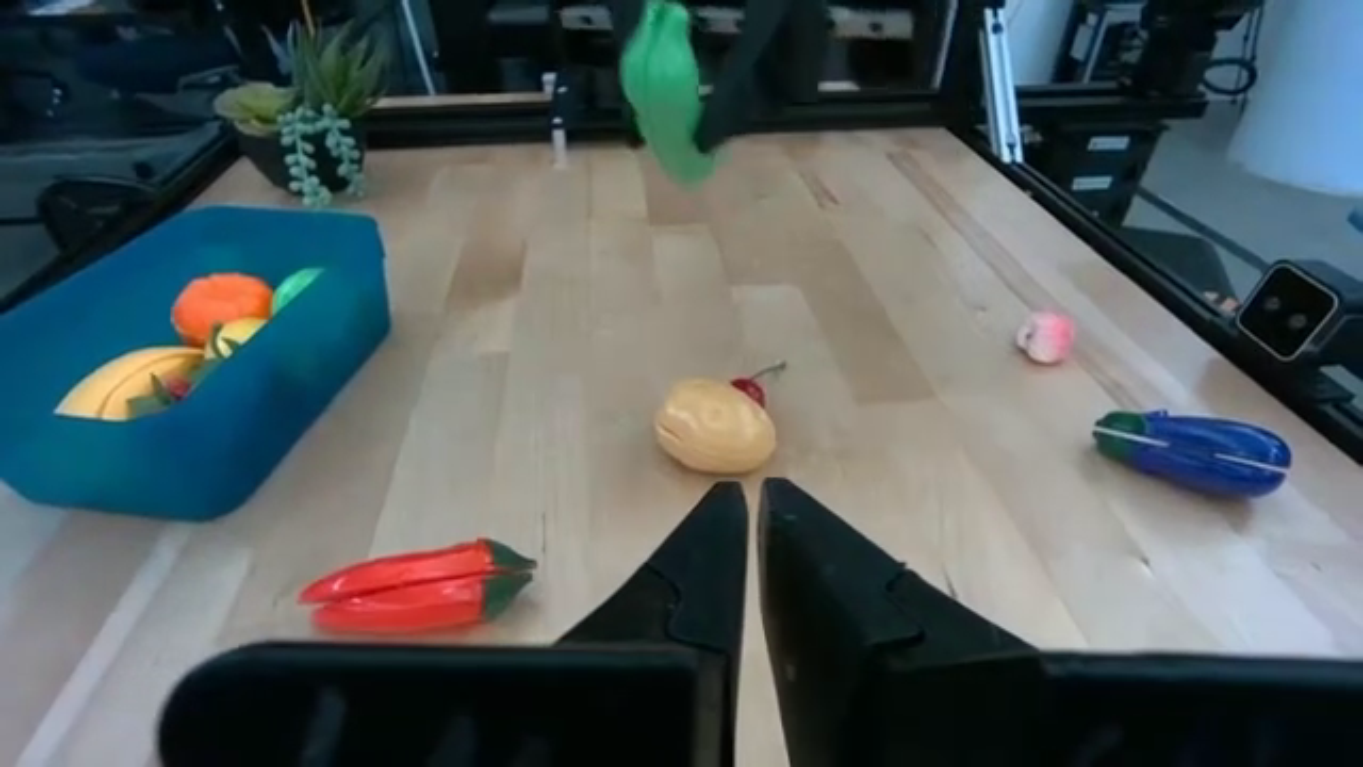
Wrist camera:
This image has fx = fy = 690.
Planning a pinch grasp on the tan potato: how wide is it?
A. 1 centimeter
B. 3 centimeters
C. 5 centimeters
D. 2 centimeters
C
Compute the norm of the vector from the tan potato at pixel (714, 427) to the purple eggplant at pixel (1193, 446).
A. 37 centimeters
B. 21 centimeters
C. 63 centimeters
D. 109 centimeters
B
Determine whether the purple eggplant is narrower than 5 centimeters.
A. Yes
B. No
A
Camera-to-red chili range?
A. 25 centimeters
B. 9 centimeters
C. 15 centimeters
A
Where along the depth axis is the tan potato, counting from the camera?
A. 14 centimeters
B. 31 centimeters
B
